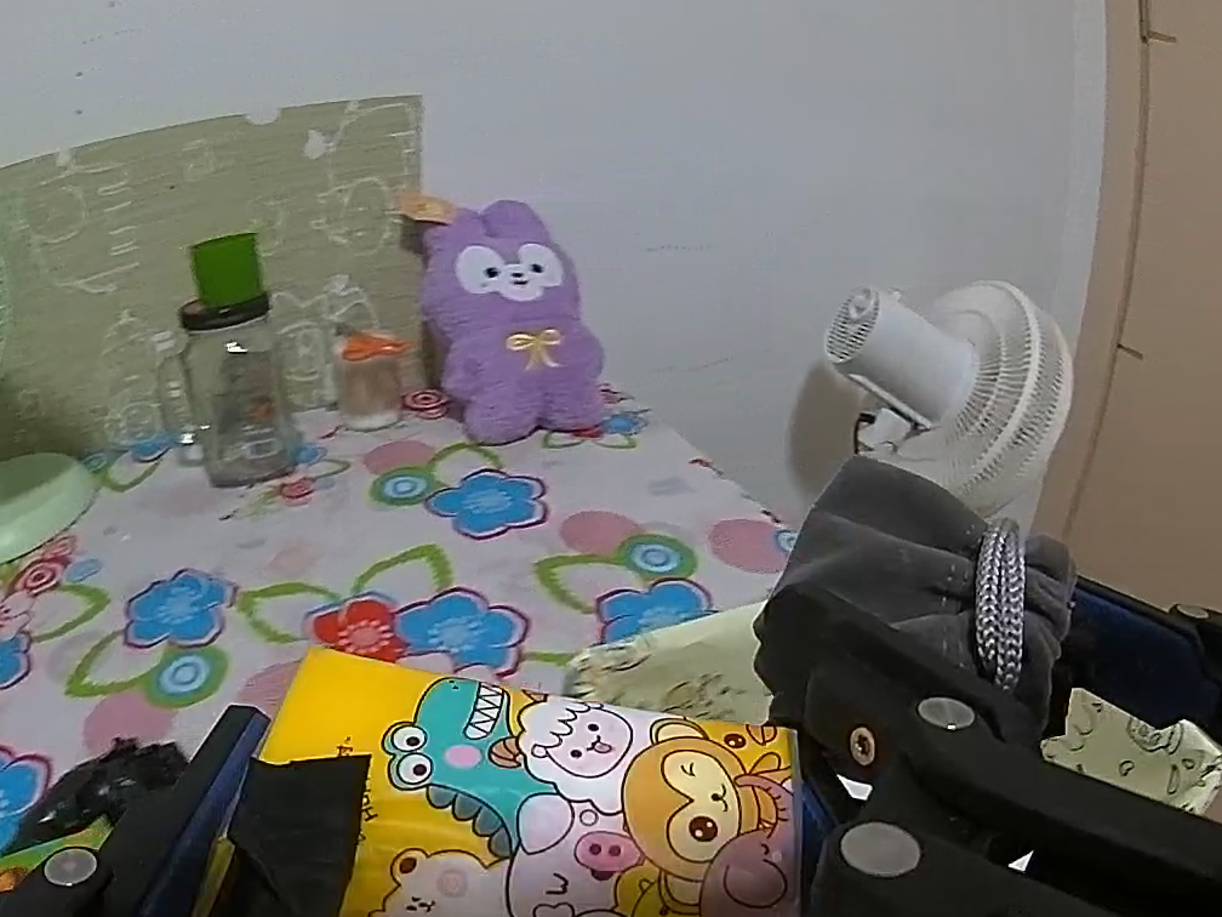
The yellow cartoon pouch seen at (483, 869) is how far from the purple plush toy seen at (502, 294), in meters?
0.550

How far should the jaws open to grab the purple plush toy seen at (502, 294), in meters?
0.117

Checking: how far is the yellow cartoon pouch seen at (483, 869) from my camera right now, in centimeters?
8.3

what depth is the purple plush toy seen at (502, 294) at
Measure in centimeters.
58.5

